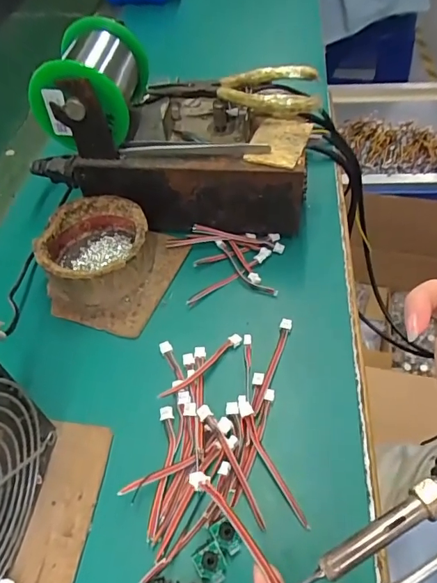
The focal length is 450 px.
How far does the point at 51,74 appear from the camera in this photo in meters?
0.302

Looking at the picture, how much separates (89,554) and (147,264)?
0.646 ft

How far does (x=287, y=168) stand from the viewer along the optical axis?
1.073 ft

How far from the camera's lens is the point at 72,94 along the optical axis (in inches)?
12.25

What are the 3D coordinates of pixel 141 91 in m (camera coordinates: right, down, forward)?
(-0.065, -0.168, 0.379)

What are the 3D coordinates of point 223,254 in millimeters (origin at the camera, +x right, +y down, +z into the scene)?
(4, -31, 371)

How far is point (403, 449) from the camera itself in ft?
1.557

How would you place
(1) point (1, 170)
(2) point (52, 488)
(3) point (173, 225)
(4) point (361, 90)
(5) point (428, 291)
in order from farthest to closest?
1. (4) point (361, 90)
2. (1) point (1, 170)
3. (3) point (173, 225)
4. (2) point (52, 488)
5. (5) point (428, 291)

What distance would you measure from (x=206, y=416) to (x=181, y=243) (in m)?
0.154

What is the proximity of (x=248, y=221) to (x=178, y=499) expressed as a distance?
0.216 metres

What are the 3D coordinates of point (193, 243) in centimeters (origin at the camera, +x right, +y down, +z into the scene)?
(-2.1, -4.0, 37.5)

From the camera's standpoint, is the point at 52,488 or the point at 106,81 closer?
the point at 52,488

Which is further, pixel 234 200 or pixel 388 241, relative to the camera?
pixel 388 241

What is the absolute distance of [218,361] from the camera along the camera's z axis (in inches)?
12.27

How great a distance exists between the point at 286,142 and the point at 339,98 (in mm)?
1016

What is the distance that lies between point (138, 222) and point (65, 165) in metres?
0.090

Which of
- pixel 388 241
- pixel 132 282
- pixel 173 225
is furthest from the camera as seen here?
pixel 388 241

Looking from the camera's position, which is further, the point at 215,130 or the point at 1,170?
the point at 1,170

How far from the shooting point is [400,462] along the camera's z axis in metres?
0.458

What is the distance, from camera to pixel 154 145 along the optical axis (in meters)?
0.348

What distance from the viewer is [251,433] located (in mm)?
273

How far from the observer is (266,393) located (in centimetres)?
29.1

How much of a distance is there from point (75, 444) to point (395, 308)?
1.011m
